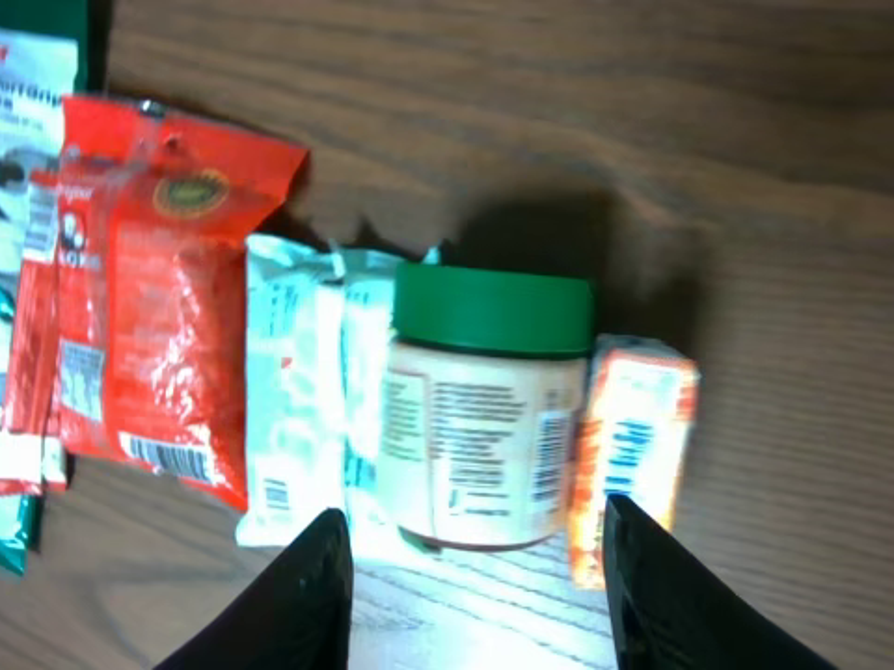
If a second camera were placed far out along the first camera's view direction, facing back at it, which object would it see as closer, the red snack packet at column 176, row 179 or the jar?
The red snack packet.
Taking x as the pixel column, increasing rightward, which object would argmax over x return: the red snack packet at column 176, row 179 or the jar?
The jar.
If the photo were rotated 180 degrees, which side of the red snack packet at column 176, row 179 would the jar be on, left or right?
Left.
